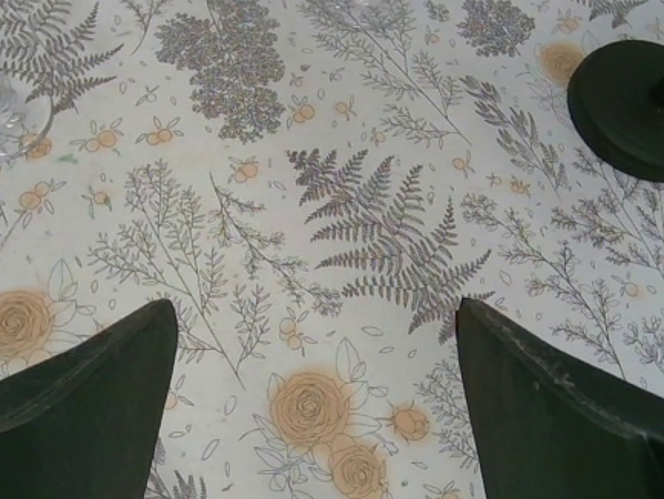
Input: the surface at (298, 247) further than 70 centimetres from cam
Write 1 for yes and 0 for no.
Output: 0
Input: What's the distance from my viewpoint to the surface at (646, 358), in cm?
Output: 36.7 centimetres
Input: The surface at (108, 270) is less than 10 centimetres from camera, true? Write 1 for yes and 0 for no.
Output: 0
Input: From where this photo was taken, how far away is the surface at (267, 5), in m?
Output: 0.442 metres
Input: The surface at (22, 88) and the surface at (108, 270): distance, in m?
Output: 0.145 metres
